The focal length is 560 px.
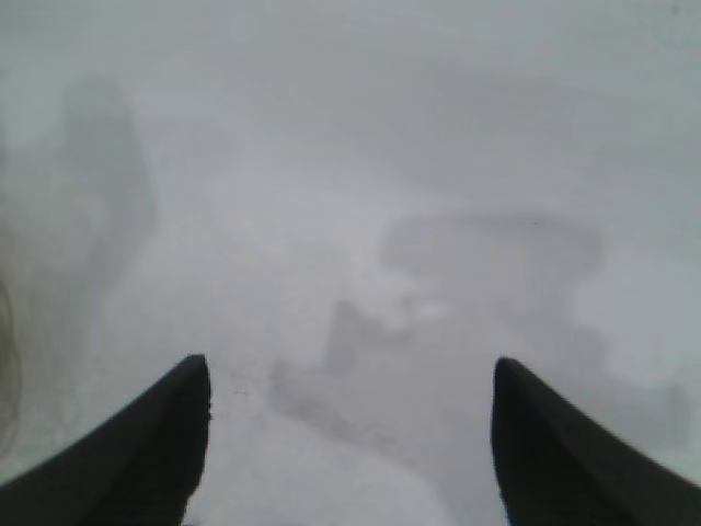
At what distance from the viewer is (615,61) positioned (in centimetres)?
23.7

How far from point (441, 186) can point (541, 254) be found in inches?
1.99

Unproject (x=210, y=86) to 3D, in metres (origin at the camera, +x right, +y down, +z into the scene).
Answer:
(-0.071, -0.083, 0.281)

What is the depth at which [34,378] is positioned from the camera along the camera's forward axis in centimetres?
27.9

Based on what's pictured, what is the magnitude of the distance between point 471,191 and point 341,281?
6.9 centimetres

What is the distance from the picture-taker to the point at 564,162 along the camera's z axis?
23.5 cm

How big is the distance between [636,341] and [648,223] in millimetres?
47

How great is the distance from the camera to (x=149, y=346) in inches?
10.49

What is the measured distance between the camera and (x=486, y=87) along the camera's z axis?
0.247m

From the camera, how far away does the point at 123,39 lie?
0.302m

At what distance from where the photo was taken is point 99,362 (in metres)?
0.272

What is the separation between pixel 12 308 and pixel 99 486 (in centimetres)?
25.5

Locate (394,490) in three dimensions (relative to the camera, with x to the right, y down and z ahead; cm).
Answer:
(1.7, 9.8, 23.2)

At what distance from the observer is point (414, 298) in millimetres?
241

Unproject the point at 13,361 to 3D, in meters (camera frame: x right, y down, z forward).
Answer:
(-0.170, 0.055, 0.283)

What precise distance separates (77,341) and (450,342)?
180 mm

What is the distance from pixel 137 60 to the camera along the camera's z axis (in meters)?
0.295
